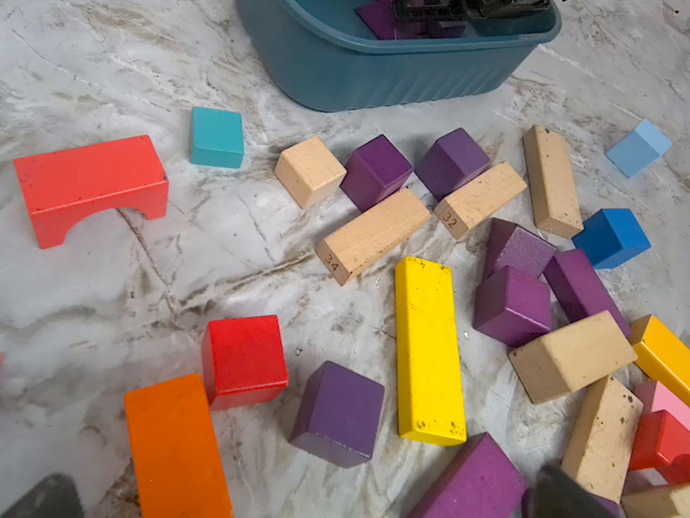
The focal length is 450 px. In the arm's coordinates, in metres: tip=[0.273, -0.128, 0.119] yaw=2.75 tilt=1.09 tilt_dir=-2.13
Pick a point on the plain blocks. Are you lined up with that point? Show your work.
Plain blocks: at (371, 233)
Spot straight below the gripper: (240, 515)
Offset right in the image ≈ 0.063 m
Offset up in the image ≈ 0.127 m
Image right, in the arm's axes = (cos(yaw), sin(yaw)) = (cos(2.75), sin(2.75)) = (-0.924, 0.382)
Image up, in the arm's axes = (-sin(yaw), cos(yaw)) = (-0.382, -0.924)
Move = offset right · image right + offset up · image up = 0.063 · (-0.924, 0.382) + 0.127 · (-0.382, -0.924) = (-0.107, -0.093) m
New position = tip + move = (0.273, -0.128) + (-0.107, -0.093) = (0.166, -0.221) m
Length of the move = √((-0.107)² + (-0.093)²) = 0.142 m
Lined up (within 0.02 m)? 0.142 ≥ 0.02, so no
